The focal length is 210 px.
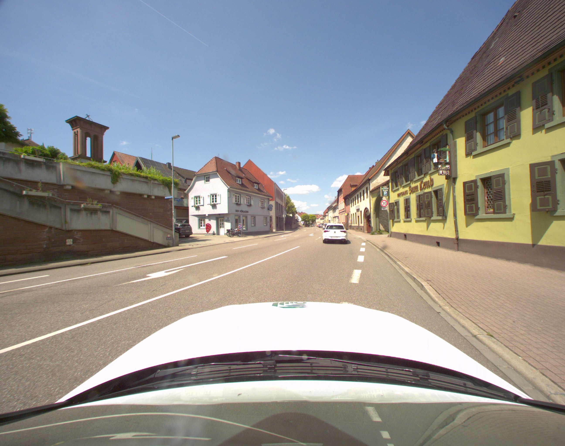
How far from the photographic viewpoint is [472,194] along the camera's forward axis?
332 inches

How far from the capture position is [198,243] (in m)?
18.4

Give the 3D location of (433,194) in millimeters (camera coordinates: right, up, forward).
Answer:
(7841, 1443, 11289)

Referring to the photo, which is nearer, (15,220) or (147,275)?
(147,275)

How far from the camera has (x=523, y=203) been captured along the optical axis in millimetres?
6709

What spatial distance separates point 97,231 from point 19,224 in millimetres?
2825

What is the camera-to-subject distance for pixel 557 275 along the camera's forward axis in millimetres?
5385

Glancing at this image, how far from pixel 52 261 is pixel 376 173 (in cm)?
2624

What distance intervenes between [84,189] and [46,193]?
1.73 metres

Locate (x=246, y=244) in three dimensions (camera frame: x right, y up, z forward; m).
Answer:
(-3.10, -1.74, 16.38)

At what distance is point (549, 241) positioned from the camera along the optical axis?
6.11 meters

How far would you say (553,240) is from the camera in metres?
6.00

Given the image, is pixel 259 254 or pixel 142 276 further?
pixel 259 254

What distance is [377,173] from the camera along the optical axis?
23723 millimetres

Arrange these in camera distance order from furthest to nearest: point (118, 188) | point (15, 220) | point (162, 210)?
1. point (162, 210)
2. point (118, 188)
3. point (15, 220)

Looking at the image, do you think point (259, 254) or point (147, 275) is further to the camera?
point (259, 254)

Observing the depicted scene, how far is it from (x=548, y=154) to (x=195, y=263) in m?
11.7

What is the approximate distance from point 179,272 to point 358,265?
238 inches

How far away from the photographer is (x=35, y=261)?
959 cm

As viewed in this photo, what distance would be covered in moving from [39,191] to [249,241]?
13.7 metres

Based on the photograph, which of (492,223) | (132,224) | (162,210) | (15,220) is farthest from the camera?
(162,210)

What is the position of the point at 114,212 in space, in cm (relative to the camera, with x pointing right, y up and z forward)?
(-1009, 55, 1243)

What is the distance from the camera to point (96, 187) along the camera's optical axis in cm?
1365
